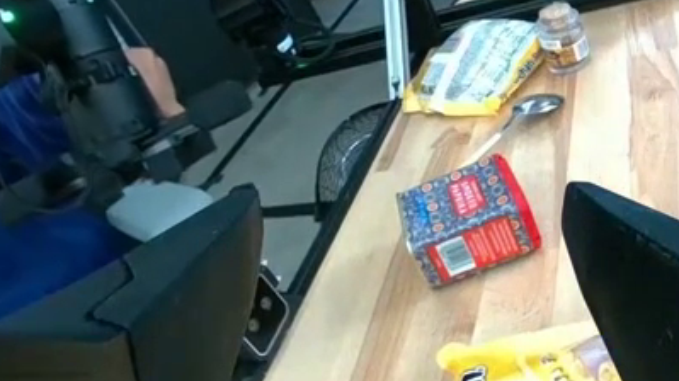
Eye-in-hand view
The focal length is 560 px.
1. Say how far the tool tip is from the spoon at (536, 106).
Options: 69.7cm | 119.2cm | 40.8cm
40.8cm
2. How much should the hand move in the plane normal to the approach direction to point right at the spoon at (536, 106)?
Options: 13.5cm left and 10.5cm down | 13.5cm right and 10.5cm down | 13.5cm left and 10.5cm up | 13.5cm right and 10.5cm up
13.5cm right and 10.5cm down
